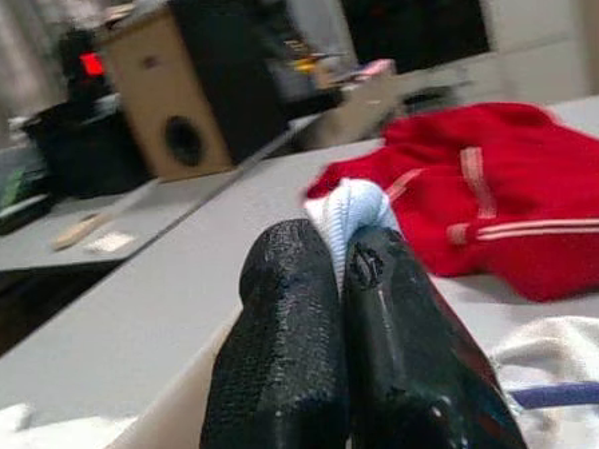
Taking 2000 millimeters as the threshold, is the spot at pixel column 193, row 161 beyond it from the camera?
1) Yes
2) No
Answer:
2
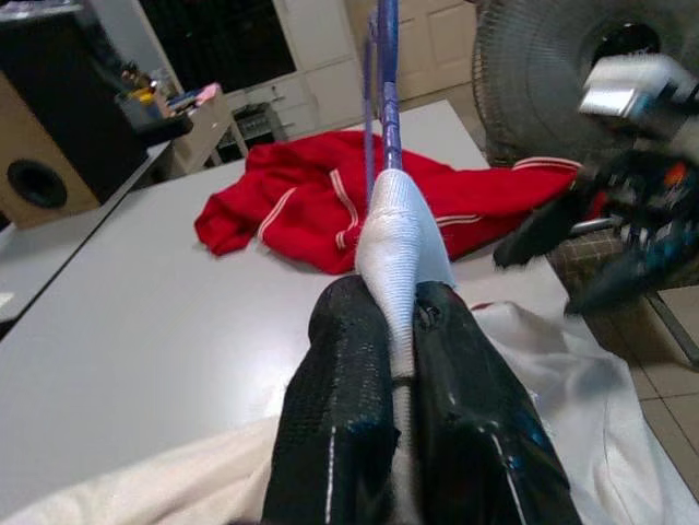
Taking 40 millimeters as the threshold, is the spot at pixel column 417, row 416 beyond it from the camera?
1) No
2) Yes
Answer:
2
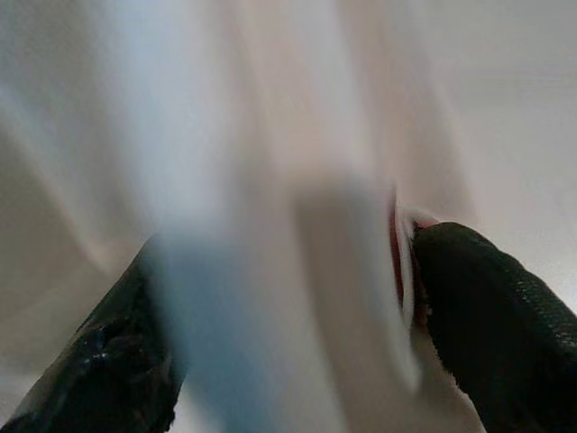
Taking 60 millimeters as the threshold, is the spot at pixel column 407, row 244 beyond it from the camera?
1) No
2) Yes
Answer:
2
